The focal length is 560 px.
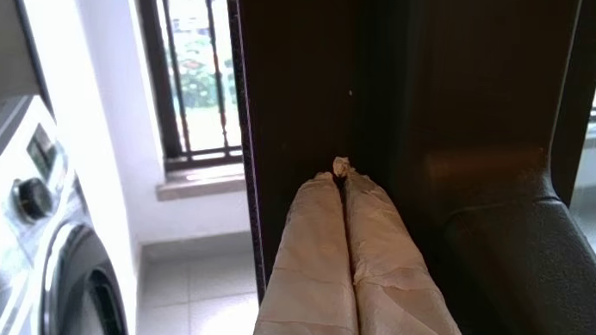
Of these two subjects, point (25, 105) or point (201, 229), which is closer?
point (25, 105)

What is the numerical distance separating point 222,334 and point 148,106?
2.391 ft

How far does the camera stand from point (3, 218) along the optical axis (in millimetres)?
687

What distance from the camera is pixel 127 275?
1.55m

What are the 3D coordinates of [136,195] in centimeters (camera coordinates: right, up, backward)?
(-52.4, -9.4, -179.7)

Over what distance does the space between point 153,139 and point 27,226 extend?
1.04 m

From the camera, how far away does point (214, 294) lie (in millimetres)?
1716

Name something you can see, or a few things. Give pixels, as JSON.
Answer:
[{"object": "short black bar handle", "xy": [497, 78]}]

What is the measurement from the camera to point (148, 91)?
1723 mm

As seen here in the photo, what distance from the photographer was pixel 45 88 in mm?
1050

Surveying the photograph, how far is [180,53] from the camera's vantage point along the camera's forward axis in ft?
5.88

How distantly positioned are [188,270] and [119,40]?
0.75m

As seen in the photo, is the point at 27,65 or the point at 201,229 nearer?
the point at 27,65

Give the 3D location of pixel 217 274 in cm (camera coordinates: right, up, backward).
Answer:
(-26.6, -35.4, -180.9)

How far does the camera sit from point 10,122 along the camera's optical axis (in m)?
0.86

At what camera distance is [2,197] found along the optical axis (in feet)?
2.32

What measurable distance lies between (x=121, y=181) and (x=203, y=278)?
1.341 ft
